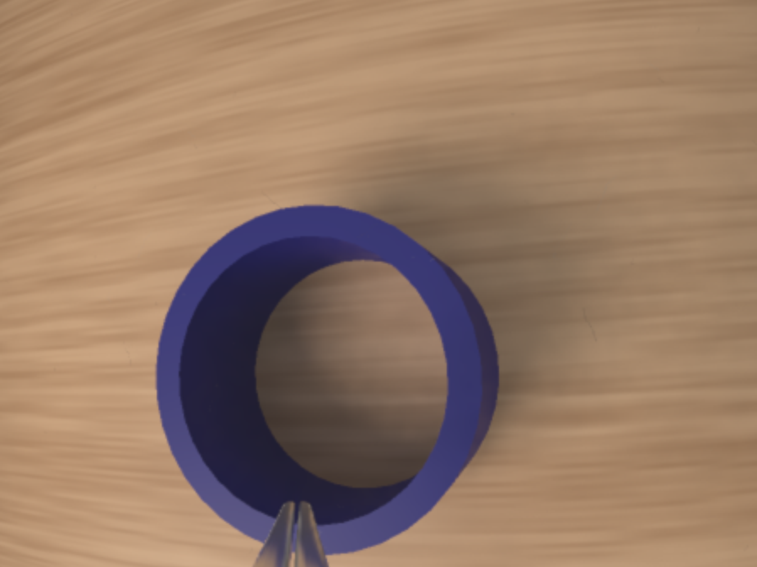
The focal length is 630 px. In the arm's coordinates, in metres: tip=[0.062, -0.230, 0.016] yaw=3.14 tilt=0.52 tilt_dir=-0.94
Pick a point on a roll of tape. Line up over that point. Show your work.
Roll of tape: at (225, 377)
Going straight down, the gripper lands at: (396, 449)
Error right in the picture ~ -0.051 m
Error up in the picture ~ 0.024 m
Picture right, in the arm's axes = (cos(yaw), sin(yaw)) = (cos(3.14), sin(3.14)) = (-1.000, 0.002)
Picture up, in the arm's axes = (-sin(yaw), cos(yaw)) = (-0.002, -1.000)
Move = error right * picture right + error up * picture up = -0.051 * (-1.000, 0.002) + 0.024 * (-0.002, -1.000) = (0.051, -0.024) m
New position = tip + move = (0.062, -0.230) + (0.051, -0.024) = (0.113, -0.254) m
Length of the move = sqrt(0.051**2 + (-0.024)**2) = 0.056 m
Lined up before moving (within 0.02 m)? 0.056 >= 0.02, so no
